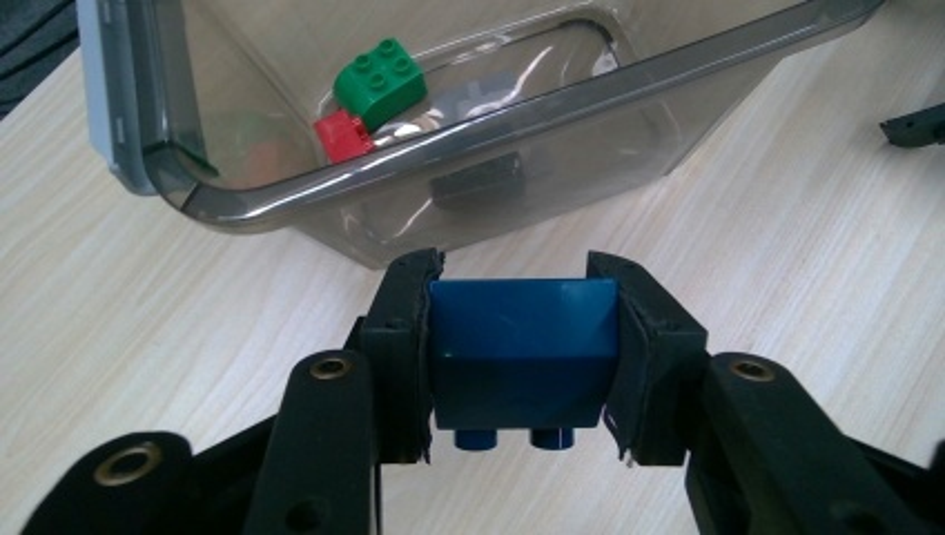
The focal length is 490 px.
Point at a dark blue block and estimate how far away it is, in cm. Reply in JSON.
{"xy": [522, 333], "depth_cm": 8.8}
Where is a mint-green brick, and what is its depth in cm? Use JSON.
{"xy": [380, 83], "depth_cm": 26.3}
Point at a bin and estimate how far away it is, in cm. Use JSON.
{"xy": [582, 88], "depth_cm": 13.5}
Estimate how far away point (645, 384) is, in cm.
7.6
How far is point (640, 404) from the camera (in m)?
0.077
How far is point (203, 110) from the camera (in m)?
0.171
